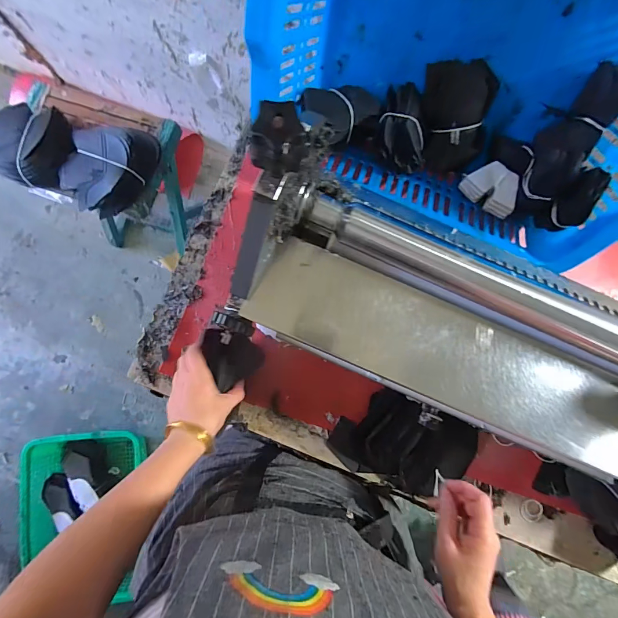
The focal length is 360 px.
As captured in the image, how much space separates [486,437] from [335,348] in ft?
1.08

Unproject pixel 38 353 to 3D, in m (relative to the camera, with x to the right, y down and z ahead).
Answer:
(-0.948, 0.157, 1.253)

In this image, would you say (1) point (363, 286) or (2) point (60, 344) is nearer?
(1) point (363, 286)

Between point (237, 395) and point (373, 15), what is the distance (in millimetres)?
570

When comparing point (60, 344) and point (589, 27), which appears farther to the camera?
point (60, 344)

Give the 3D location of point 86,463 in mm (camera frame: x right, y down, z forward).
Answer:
(-738, 513, 1188)

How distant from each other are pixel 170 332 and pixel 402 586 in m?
0.44

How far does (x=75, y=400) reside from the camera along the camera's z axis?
1248 mm

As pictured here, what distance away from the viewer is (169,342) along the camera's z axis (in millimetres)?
547

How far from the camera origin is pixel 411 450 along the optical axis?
523 mm

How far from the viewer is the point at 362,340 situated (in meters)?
0.38

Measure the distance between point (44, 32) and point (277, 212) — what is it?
1.25m

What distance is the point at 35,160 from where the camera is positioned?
74.4cm

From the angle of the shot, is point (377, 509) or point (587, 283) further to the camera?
point (587, 283)

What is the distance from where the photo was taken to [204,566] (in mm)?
204

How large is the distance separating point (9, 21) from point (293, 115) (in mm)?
1330

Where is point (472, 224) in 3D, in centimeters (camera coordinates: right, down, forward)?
(25.2, -13.0, 55.2)

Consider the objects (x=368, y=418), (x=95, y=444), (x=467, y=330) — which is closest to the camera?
(x=467, y=330)

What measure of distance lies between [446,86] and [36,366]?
4.745ft

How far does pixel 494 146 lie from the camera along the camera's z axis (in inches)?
22.99

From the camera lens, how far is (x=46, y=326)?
1251 millimetres

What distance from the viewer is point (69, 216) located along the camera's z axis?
1282 millimetres

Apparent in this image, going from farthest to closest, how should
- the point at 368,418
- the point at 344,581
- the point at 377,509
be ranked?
the point at 368,418 > the point at 377,509 > the point at 344,581
